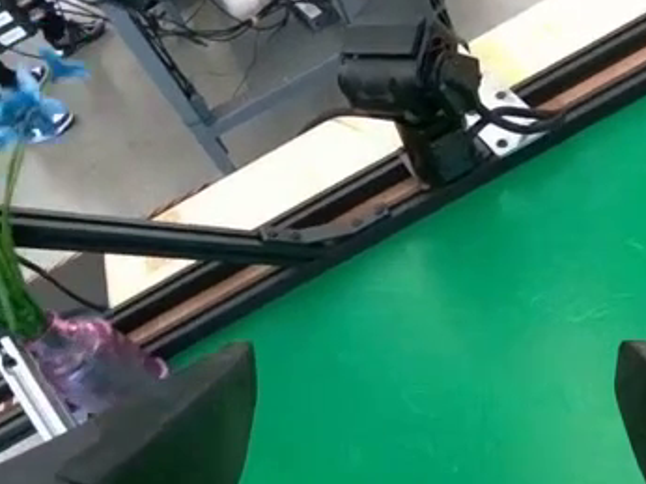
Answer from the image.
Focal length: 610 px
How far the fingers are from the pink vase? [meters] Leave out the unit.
0.395
